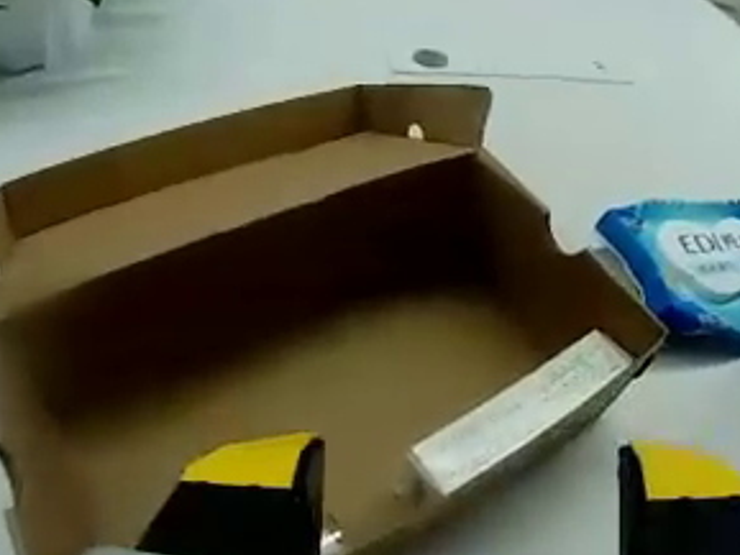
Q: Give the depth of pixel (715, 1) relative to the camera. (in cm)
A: Approx. 280.2cm
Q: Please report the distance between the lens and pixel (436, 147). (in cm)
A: Approx. 32.5cm
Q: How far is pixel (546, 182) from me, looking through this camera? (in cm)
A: Approx. 42.8cm
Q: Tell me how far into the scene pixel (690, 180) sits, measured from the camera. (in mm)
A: Approx. 444mm
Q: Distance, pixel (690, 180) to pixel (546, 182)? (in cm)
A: Approx. 15.8cm
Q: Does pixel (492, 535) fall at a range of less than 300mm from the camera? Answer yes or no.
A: Yes
